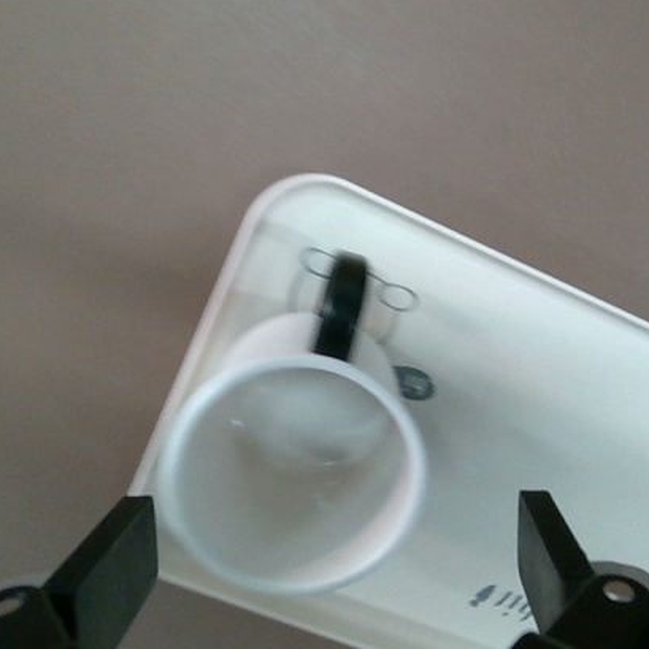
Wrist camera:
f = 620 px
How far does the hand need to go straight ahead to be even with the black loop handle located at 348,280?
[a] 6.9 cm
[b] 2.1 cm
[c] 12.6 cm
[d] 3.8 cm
c
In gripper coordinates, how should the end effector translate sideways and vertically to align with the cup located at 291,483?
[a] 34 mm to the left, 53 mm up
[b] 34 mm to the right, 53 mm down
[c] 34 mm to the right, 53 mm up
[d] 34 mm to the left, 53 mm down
d
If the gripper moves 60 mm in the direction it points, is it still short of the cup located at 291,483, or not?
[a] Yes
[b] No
a
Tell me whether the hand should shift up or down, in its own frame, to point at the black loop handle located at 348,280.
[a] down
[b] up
b
